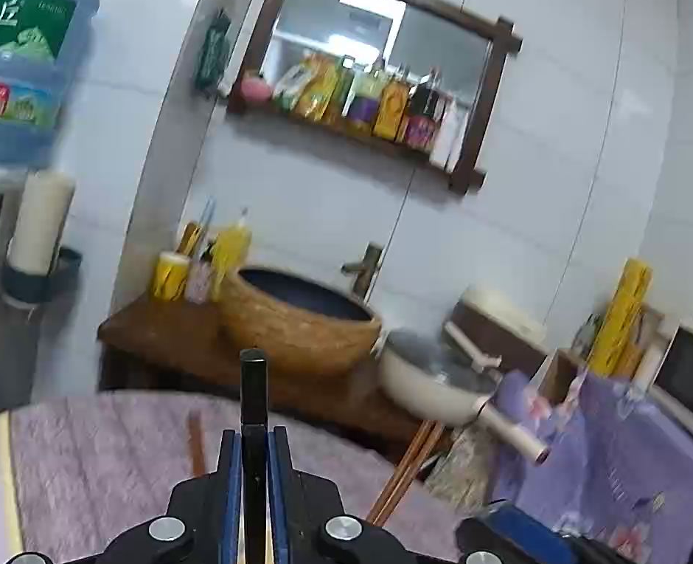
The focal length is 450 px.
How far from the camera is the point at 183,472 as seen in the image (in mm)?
509

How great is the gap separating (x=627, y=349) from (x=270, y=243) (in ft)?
3.773

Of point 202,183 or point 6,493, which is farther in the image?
point 202,183

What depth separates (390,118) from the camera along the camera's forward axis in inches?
45.71

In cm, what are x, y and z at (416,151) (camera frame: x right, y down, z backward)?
(19.5, -34.4, -116.3)

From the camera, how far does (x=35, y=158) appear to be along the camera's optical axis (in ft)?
2.325

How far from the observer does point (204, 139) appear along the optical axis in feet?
3.938

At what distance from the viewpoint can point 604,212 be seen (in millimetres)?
1359

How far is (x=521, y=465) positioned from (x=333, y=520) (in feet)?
3.139

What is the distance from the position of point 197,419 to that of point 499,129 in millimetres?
1166

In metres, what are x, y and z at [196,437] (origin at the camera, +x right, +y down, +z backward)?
(-0.199, 0.211, -0.563)

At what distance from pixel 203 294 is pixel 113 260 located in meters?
0.325

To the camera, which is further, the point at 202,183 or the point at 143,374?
the point at 202,183

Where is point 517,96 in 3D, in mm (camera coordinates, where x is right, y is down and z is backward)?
(555, -576, -1263)

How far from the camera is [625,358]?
121.3 cm

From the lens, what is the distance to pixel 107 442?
492mm

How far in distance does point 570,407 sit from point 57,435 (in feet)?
4.179

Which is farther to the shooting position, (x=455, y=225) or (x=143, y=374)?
(x=455, y=225)

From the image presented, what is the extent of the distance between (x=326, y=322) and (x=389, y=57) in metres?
0.818

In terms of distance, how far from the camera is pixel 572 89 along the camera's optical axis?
1268 millimetres

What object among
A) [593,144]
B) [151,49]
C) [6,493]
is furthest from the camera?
[593,144]

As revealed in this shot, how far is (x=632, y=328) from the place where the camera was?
1206 millimetres

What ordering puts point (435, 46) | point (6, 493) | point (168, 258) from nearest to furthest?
point (6, 493) < point (168, 258) < point (435, 46)
